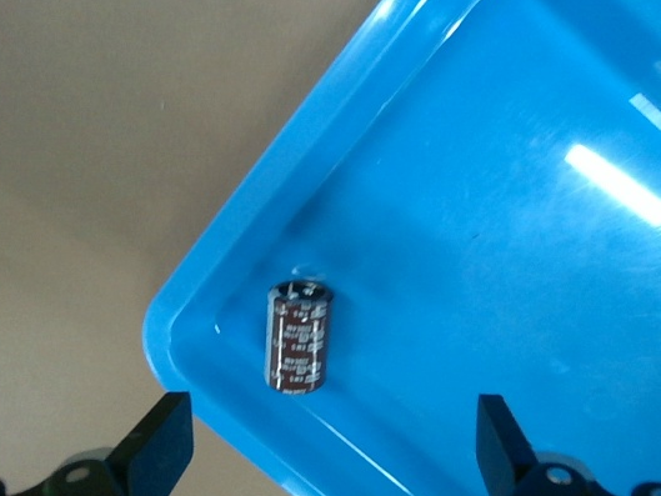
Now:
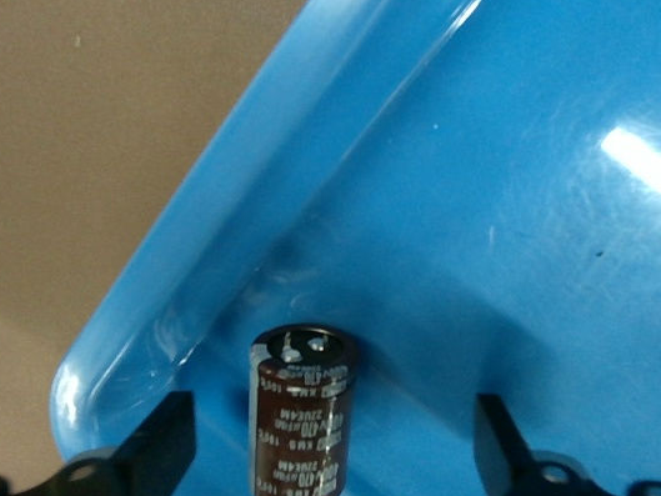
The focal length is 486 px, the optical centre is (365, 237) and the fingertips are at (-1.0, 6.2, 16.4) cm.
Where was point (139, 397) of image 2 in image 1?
[195, 329]
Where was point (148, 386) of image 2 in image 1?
[200, 321]
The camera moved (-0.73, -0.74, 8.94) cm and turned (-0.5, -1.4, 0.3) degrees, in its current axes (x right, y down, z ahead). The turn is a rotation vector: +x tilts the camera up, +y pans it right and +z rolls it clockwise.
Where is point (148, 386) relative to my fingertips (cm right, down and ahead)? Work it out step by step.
In image 1: (200, 321)
Lens distortion: small
Corrected for the turn = (200, 321) rotated by (0.5, 1.4, -0.3) degrees = (214, 317)
Shift in y = 317 − 386 = -69 px
Pixels from centre = 317 − 237 = 80 px
Depth = (focal length × move down − pixels from centre × move ahead) ÷ shift = (486 × (-0.74) − 80 × 8.94) ÷ (-69) = (-359.64 − 715.2) ÷ (-69) = -1074.84 ÷ (-69) = 15.6 cm
Right of the camera = (x − centre x) × depth ÷ focal length = (148 − 365) × 15.6 ÷ 486 = -7.0 cm
Down from the camera = (y − centre y) × depth ÷ focal length = (386 − 237) × 15.6 ÷ 486 = 4.8 cm
Offset = (right, down, depth) − fingertips = (-7.0, 4.8, 15.6) − (-1.0, 6.2, 16.4) = (-6.0, -1.4, -0.8) cm
Would closing now pinch that exact spot? no
